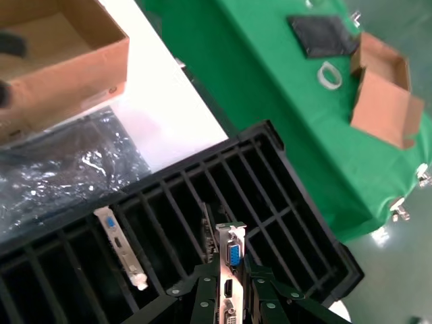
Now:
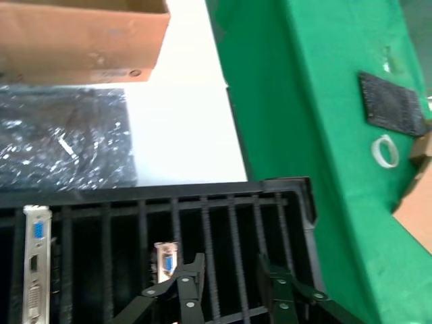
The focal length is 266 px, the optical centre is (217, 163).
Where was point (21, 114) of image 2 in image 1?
[46, 155]
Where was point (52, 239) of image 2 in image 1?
[119, 225]
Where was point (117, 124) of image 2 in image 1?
[117, 134]
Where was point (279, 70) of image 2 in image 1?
[220, 39]
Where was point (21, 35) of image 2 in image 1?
[30, 96]
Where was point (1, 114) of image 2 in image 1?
[34, 159]
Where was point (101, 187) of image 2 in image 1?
[129, 182]
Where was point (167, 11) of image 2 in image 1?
[125, 36]
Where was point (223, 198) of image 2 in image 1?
[214, 157]
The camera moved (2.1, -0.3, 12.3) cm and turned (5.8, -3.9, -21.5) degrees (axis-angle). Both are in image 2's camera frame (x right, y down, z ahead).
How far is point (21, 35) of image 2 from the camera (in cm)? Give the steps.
In image 1: (30, 96)
Lens distortion: small
Without the rotation = (30, 96) rotated by (-5.8, 3.9, 21.5) degrees = (90, 70)
Disparity in x = 90 - 21 = 69 px
Pixels from centre = 90 - 217 = -127 px
Depth = (focal length * move right - pixels from centre * move ahead) / disparity = (266 * 2.1 - (-127) * 12.3) / 69 = (558.6 - (-1562.1)) / 69 = 2120.7 / 69 = 30.7 cm
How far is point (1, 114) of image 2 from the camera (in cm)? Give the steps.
In image 1: (34, 159)
Lens distortion: small
Without the rotation = (34, 159) rotated by (-5.8, 3.9, 21.5) degrees = (69, 125)
Disparity in x = 69 - 1 = 68 px
Pixels from centre = 69 - 217 = -148 px
Depth = (focal length * move right - pixels from centre * move ahead) / disparity = (266 * 2.1 - (-148) * 12.3) / 68 = (558.6 - (-1820.4)) / 68 = 2379 / 68 = 35.0 cm
